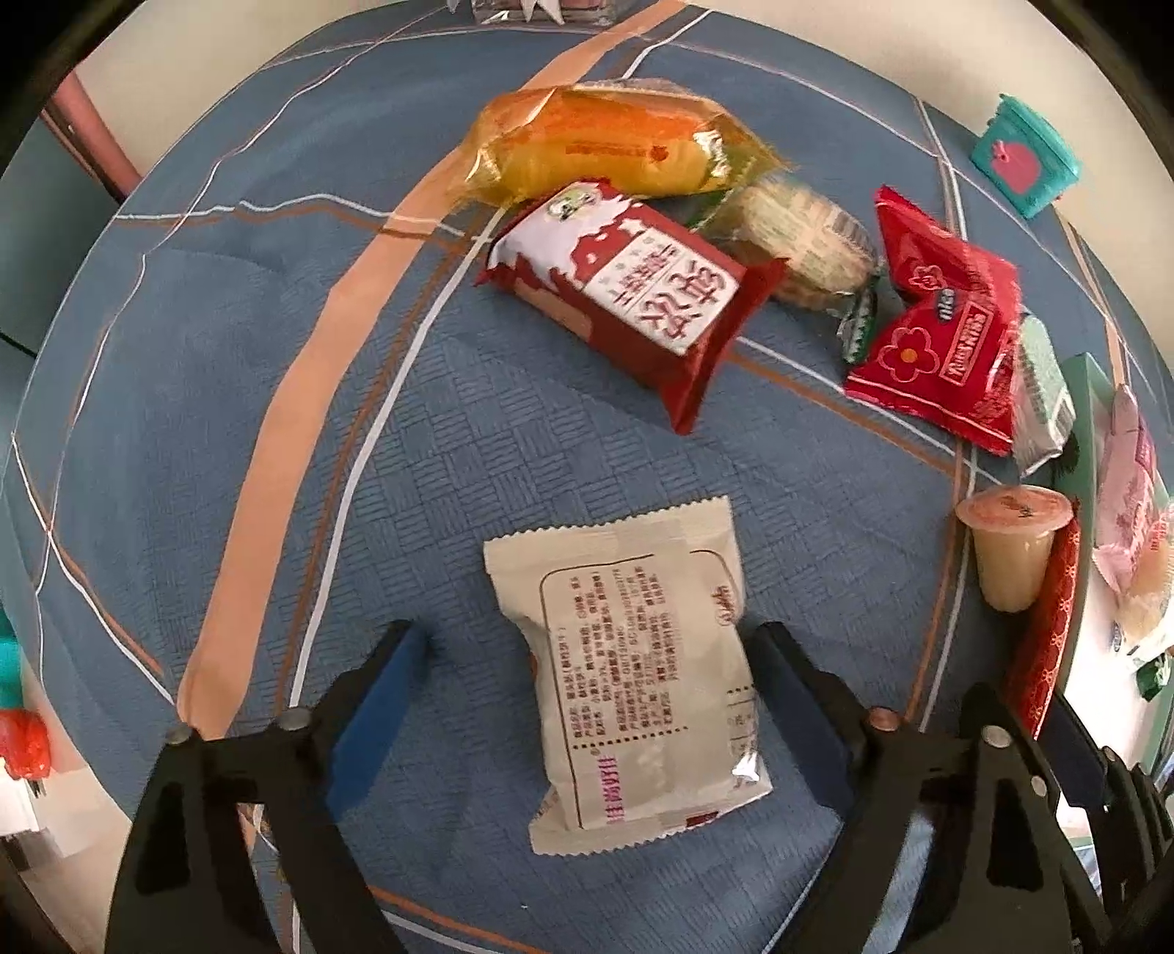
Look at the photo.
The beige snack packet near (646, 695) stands 2.4 centimeters high.
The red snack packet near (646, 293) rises 2.3 centimeters from the table.
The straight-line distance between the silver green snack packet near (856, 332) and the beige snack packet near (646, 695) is 12.8 centimeters.
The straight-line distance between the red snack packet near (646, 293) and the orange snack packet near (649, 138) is 6.1 centimeters.
